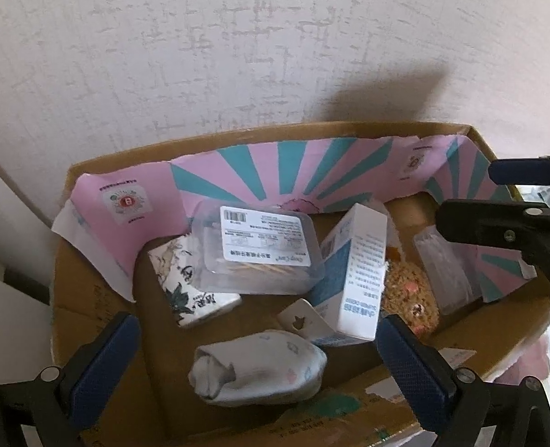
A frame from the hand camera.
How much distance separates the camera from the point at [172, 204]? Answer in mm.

175mm

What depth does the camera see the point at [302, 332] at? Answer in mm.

160mm

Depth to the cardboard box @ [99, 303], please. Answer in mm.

135mm

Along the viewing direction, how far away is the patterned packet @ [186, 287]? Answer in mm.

170mm

